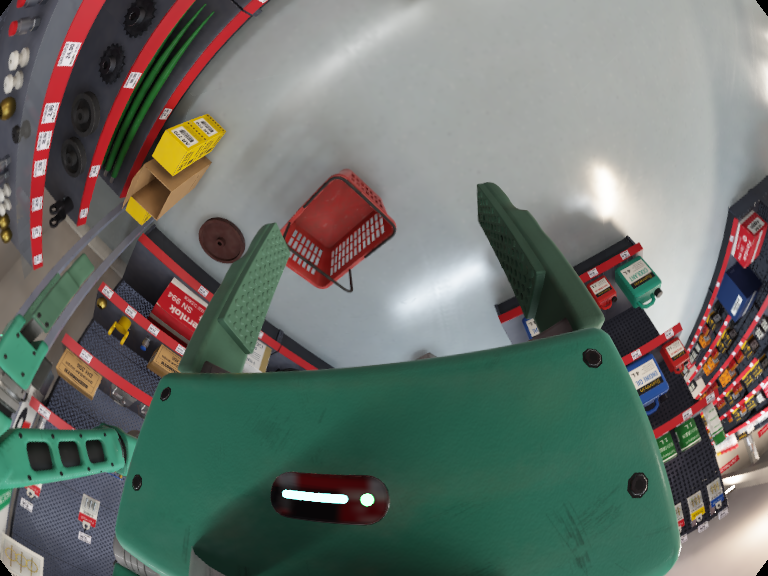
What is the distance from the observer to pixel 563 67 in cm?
69.0

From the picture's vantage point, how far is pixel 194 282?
3.990 feet

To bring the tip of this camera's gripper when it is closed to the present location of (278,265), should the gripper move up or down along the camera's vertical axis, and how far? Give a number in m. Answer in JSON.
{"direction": "down", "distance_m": 0.024}

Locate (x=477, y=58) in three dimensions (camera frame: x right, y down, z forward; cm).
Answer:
(32.6, -80.1, 72.4)

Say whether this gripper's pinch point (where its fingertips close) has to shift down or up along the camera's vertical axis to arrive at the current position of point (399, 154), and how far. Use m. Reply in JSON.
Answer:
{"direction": "up", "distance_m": 0.470}

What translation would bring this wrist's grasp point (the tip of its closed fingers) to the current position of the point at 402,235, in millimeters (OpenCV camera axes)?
(86, -197, 1097)

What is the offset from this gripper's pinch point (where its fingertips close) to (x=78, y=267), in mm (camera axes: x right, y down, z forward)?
(-305, 15, 23)

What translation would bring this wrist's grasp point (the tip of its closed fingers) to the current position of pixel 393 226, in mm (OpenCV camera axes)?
(36, -172, 798)

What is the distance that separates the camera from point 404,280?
4.645 ft

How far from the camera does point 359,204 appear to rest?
1.132 metres

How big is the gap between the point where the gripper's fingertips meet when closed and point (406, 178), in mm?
1003

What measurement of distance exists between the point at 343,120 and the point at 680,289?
279.5 centimetres

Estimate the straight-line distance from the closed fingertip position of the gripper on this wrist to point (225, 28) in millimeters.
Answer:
954

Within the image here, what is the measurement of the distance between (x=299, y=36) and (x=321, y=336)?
5.166ft

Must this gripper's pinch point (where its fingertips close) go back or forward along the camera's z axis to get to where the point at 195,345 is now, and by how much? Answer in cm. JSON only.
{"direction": "back", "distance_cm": 6.0}

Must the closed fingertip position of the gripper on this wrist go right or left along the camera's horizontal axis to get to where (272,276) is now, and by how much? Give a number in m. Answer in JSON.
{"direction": "left", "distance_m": 0.051}

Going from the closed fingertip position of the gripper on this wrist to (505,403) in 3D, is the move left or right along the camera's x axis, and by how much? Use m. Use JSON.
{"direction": "right", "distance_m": 0.023}

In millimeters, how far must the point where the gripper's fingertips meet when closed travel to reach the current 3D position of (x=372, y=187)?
1013

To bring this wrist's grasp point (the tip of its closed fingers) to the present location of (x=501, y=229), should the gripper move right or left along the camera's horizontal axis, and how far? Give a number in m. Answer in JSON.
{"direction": "right", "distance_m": 0.050}

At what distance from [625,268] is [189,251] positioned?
2.292 metres
